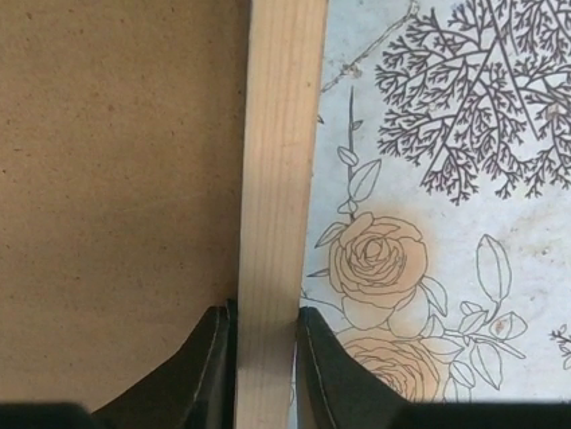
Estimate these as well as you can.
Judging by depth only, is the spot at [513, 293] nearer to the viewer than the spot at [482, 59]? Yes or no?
No.
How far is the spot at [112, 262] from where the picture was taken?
148 millimetres, roughly.
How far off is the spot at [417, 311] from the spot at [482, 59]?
Best guess: 67 millimetres.
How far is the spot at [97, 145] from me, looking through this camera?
That's 136 millimetres.
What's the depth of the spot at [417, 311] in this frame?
I'd estimate 158 millimetres.
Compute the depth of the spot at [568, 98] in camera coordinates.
The camera is 134 millimetres from the spot at [568, 98].
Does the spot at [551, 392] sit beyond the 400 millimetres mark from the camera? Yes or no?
No.
